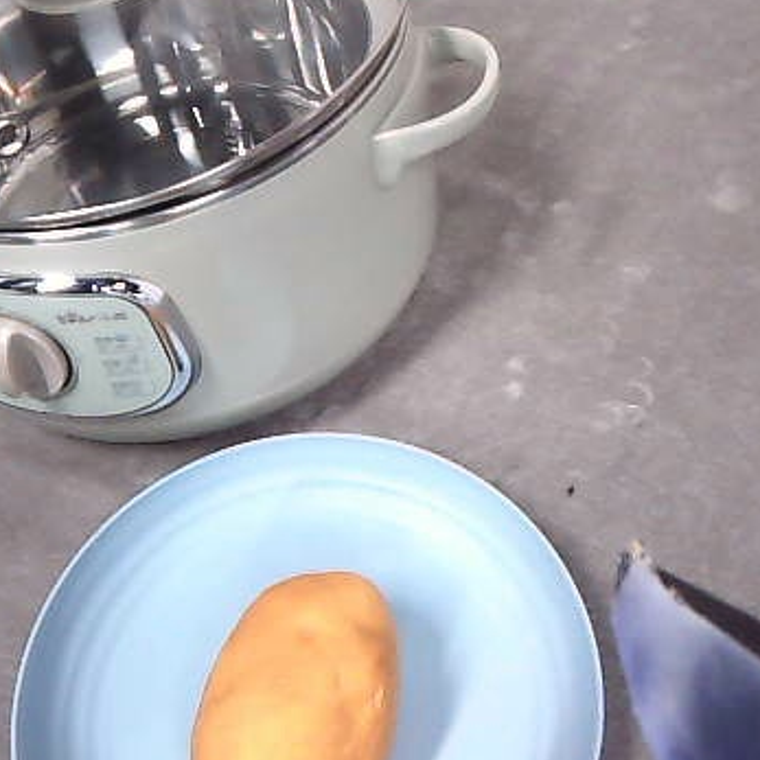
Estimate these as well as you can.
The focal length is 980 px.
Suppose a cable pulls the orange-brown oval potato and the lid toward the lens at the same speed. Does the lid arrive first?
1) no
2) yes
1
If you guide a person facing the camera toward the lid by clock directions, with 12 straight ahead, is it closer to 3 o'clock or 9 o'clock?
1) 9 o'clock
2) 3 o'clock
2
If the lid and the orange-brown oval potato are sorted by x with reverse=True, which ends up last, the orange-brown oval potato or the lid?
1) the lid
2) the orange-brown oval potato
1
